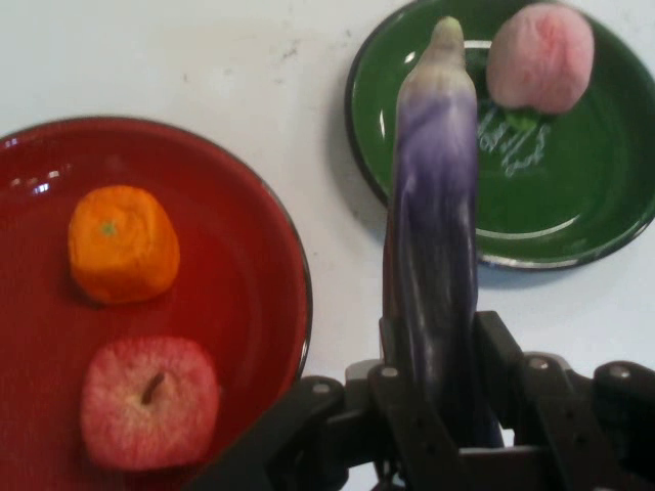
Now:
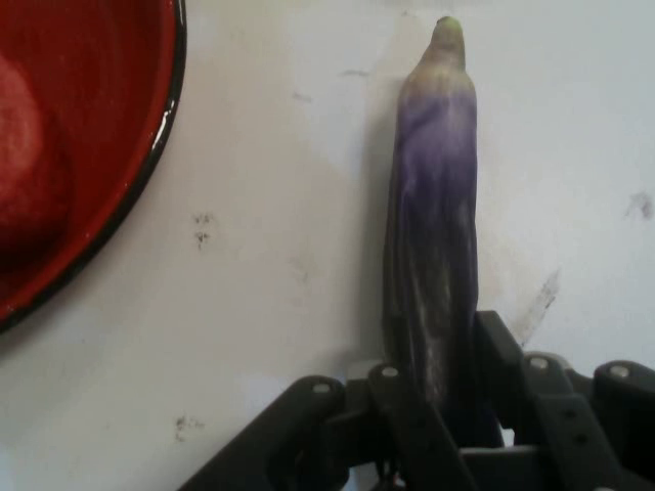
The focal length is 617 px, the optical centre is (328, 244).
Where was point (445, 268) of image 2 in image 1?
moved
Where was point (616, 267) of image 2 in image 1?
out of view
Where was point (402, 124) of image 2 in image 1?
moved
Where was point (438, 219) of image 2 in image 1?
moved
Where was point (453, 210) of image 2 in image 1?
moved
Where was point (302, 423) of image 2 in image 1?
on the gripper
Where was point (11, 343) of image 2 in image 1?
out of view
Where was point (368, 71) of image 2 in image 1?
hidden
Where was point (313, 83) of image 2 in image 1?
hidden
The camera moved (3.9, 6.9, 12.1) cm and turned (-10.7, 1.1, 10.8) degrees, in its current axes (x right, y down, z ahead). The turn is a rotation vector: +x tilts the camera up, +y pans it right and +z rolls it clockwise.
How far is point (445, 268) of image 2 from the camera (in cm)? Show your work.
Match in image 1: it moved, so can't triangulate
Depth ≈ 18.0 cm
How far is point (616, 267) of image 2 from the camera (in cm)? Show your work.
Match in image 1: out of view, so can't triangulate
Depth ≈ 24.6 cm
